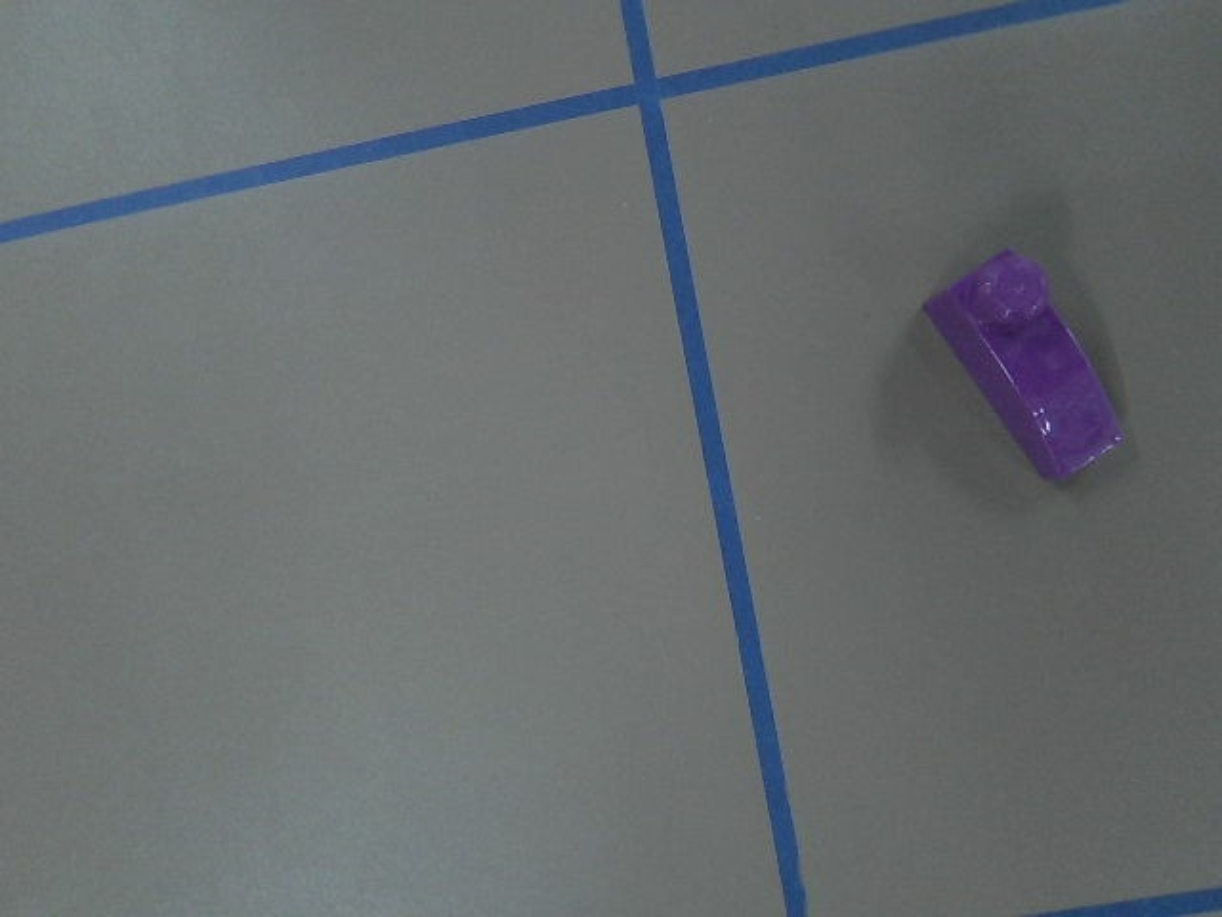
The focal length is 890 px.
> Depth estimate for the purple block, please. Round it.
36 centimetres
> How wide do my fingers need to spread to hold the purple block? Round it.
4 centimetres
> How long is the purple block from one end to the other? Round it.
9 centimetres
